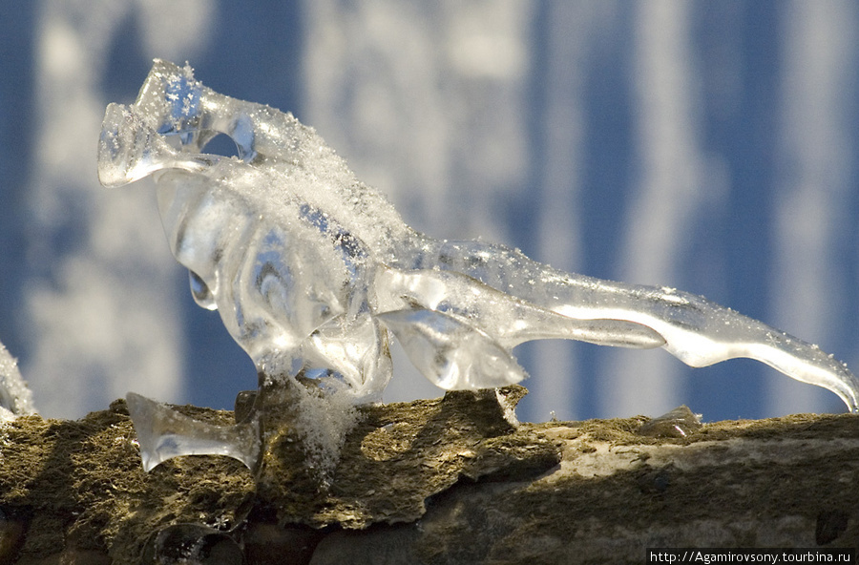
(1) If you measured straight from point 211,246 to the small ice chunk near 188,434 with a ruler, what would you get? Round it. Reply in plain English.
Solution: Around 4 centimeters.
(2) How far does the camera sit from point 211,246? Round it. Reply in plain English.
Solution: Point 211,246 sits about 28 centimeters away.
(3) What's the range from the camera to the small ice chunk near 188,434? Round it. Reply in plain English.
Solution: It's 28 centimeters away.
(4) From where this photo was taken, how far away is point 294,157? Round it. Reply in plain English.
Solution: I'd say 32 centimeters.
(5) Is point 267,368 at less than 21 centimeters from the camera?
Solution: No.
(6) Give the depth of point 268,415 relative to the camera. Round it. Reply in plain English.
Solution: I'd estimate 29 centimeters.
